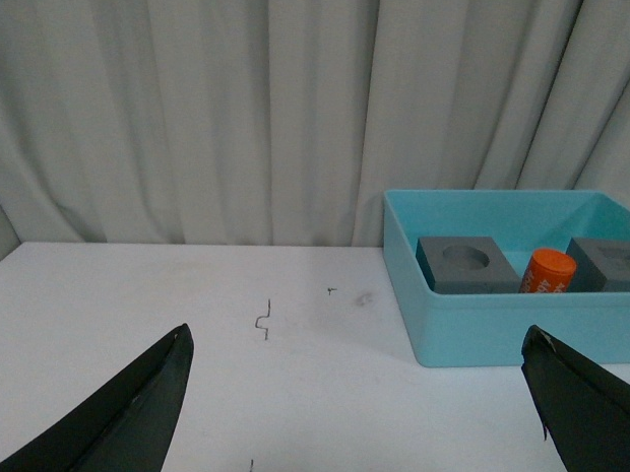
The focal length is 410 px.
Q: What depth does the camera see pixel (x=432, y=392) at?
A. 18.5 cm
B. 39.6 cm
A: B
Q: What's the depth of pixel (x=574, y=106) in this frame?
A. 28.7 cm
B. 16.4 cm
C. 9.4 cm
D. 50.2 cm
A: D
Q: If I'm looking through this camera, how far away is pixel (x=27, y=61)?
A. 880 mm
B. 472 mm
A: B
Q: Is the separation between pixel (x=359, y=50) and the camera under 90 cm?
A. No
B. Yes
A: B
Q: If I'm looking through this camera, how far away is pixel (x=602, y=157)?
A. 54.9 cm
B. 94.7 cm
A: A
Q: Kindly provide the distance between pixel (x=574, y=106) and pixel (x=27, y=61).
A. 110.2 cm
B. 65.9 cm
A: B
